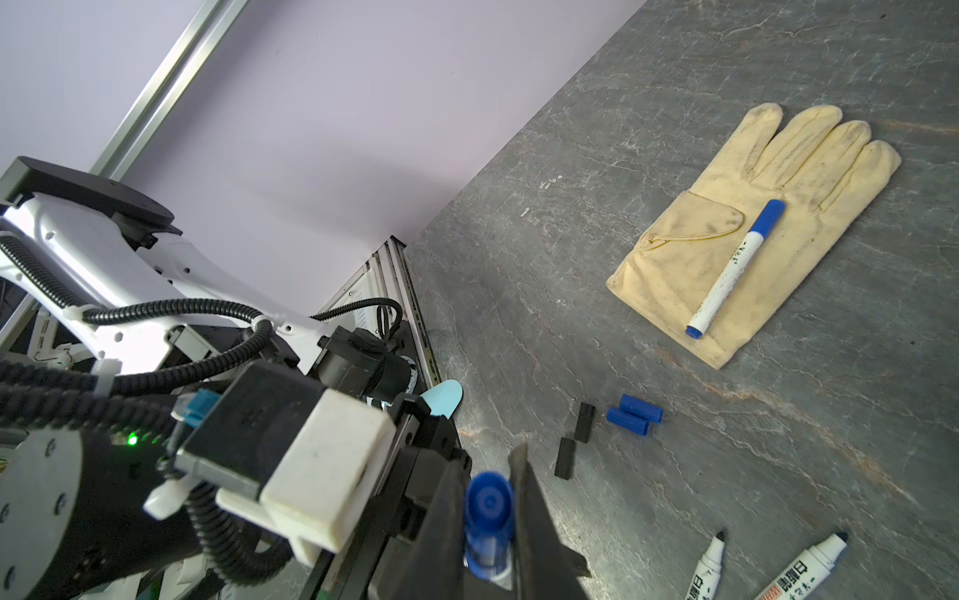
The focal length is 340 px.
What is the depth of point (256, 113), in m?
0.50
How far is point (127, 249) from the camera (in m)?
0.30
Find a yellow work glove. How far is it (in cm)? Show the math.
Pixel: (809, 171)
Opposite edges: (660, 330), (842, 119)
Span in the image = sqrt((842 - 660)^2 + (330 - 119)^2) = 279 px
Actual span ≈ 25.0 cm
Depth = focal length * actual span / span in the image = 340 * 25.0 / 279 = 30.5 cm
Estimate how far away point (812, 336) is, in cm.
26.4
